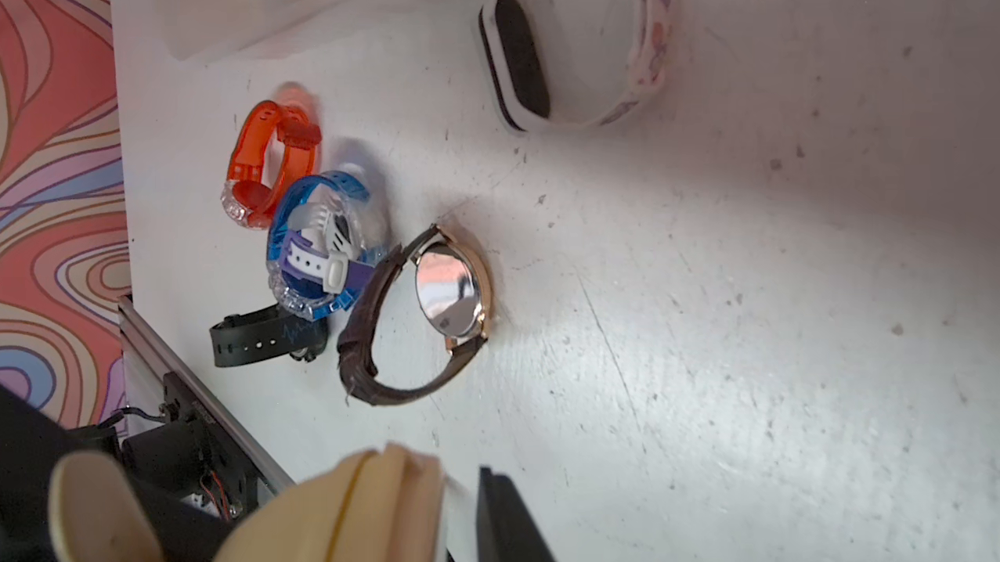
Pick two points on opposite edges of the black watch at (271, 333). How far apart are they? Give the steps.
Physical span: about 6.5 cm
Endpoints: (211, 339), (328, 329)
Span in pixels = sqrt((328 - 211)^2 + (339 - 329)^2) = 117 px
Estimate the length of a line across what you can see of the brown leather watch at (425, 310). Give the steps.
Physical span: about 7.4 cm
Endpoints: (353, 396), (475, 251)
Span in pixels = sqrt((475 - 353)^2 + (396 - 251)^2) = 189 px
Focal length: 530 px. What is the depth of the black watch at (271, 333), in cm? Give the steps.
Distance from the camera = focal length * physical span / span in pixels = 530 * 6.5 / 117 = 29.4 cm
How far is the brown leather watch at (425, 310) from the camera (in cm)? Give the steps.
Distance from the camera = focal length * physical span / span in pixels = 530 * 7.4 / 189 = 20.8 cm
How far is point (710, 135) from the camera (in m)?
0.156
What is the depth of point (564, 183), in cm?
19.3
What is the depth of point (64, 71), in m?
0.623
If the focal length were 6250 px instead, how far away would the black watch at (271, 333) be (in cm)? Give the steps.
Distance from the camera = focal length * physical span / span in pixels = 6250 * 6.5 / 117 = 347.2 cm
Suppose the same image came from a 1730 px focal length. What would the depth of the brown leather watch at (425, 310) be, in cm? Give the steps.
Distance from the camera = focal length * physical span / span in pixels = 1730 * 7.4 / 189 = 67.7 cm
